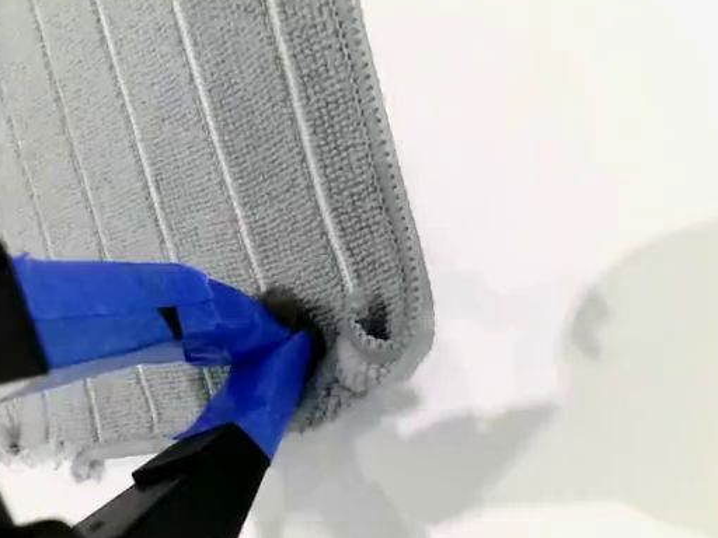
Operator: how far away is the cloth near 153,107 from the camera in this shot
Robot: Approx. 16cm.
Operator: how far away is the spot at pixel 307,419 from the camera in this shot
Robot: Approx. 15cm.
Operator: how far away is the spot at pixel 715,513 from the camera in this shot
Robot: Approx. 11cm.
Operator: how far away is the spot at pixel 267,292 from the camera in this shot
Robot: Approx. 15cm.
